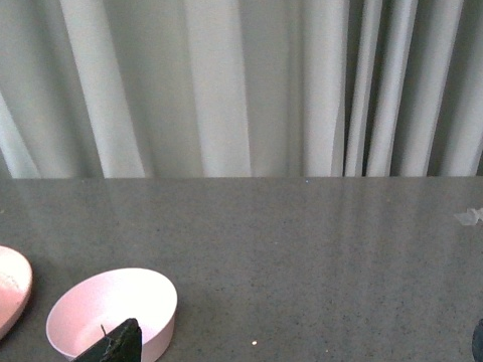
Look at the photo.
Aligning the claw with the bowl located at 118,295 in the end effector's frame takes 6.9 in to the left and 7.7 in down.
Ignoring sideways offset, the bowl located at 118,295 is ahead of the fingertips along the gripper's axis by 10.4 in.
